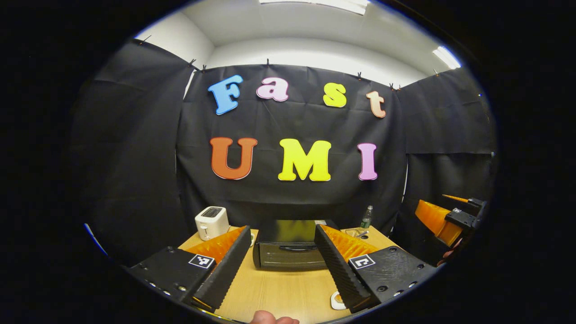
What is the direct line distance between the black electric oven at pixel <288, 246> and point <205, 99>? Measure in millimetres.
1086mm.
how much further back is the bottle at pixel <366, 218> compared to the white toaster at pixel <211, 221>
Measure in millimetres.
105mm.
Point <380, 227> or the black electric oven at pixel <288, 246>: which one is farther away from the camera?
Point <380, 227>.
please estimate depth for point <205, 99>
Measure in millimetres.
801mm.
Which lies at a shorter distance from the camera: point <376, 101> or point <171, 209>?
Point <171, 209>.
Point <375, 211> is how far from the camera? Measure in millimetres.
868mm.
